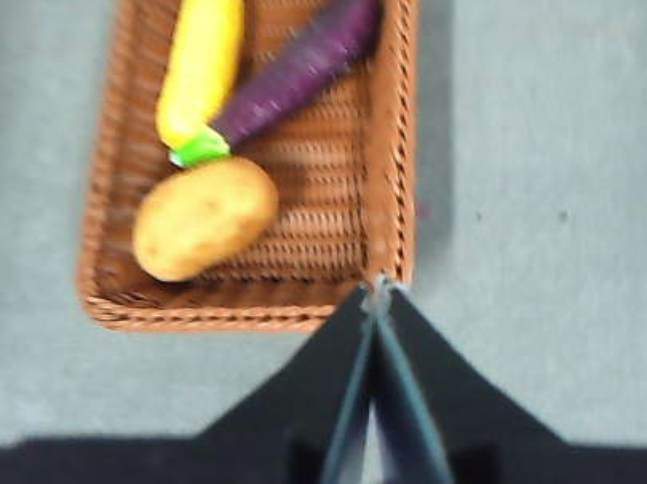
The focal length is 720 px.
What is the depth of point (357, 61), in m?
0.489
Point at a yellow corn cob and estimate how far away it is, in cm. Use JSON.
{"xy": [202, 56], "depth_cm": 46.6}
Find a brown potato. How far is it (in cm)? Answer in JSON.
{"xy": [205, 218], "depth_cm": 41.0}
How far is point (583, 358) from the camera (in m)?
0.428
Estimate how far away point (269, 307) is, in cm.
39.9
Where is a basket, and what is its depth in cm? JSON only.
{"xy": [395, 133], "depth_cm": 42.3}
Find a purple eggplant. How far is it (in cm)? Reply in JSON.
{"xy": [294, 75], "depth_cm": 45.0}
